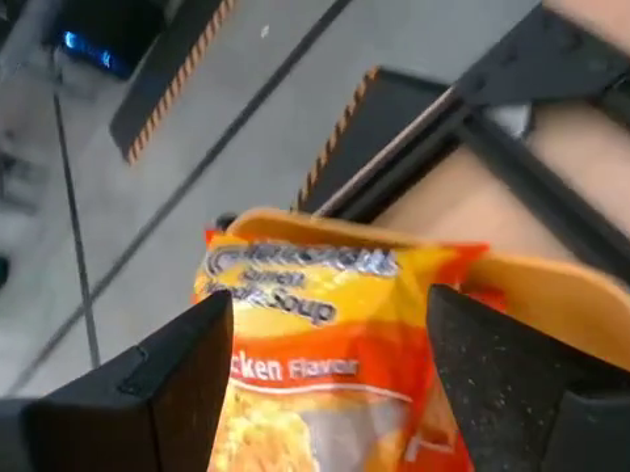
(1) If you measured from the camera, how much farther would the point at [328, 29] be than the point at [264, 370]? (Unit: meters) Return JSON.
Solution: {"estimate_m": 1.36}
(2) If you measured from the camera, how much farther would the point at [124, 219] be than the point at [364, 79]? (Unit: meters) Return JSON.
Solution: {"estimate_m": 0.69}
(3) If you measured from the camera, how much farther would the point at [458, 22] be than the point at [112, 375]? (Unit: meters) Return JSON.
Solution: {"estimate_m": 1.16}
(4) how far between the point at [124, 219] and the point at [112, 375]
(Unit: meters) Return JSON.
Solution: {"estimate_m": 2.17}
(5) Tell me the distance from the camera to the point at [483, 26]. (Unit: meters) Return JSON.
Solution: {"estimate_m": 1.17}
